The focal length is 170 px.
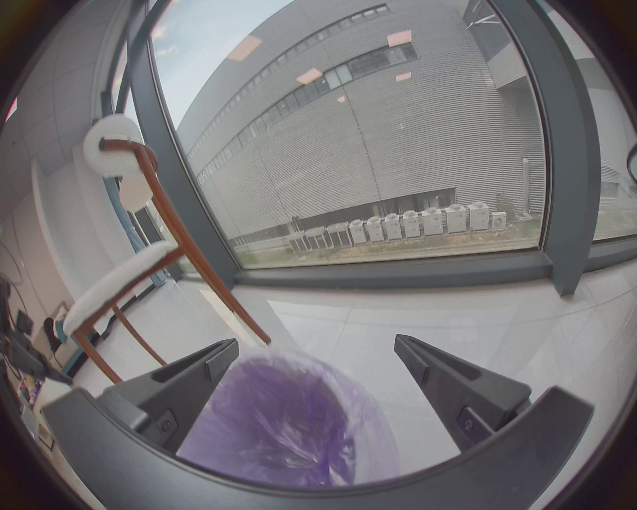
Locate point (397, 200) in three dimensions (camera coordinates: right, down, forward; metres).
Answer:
(0.230, -0.158, 0.454)

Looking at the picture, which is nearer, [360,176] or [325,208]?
[360,176]

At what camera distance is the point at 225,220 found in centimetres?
83.8

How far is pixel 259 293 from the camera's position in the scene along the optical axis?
814mm

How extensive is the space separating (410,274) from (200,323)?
986 millimetres

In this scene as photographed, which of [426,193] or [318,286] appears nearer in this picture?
[426,193]

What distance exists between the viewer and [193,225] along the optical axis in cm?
78.6

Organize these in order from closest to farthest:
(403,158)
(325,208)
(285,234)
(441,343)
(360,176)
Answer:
(441,343)
(403,158)
(360,176)
(325,208)
(285,234)

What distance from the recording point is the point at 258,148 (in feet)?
1.78

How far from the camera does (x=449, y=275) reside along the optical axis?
1.340ft

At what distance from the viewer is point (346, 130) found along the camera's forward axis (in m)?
0.41

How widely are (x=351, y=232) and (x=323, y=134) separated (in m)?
0.32

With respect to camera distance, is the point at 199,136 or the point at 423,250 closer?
the point at 423,250

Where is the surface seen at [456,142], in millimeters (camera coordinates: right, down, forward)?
(341, -277, 303)

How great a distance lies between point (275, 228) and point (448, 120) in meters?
0.69

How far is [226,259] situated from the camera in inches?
36.50

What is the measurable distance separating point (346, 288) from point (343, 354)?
0.24 m

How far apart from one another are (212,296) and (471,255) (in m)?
1.30

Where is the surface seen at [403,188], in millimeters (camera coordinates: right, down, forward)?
(237, -187, 428)

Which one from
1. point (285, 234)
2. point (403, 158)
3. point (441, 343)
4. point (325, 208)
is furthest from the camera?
point (285, 234)

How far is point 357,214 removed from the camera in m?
0.53

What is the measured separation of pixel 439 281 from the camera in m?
0.43

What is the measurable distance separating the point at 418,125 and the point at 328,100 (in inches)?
9.73
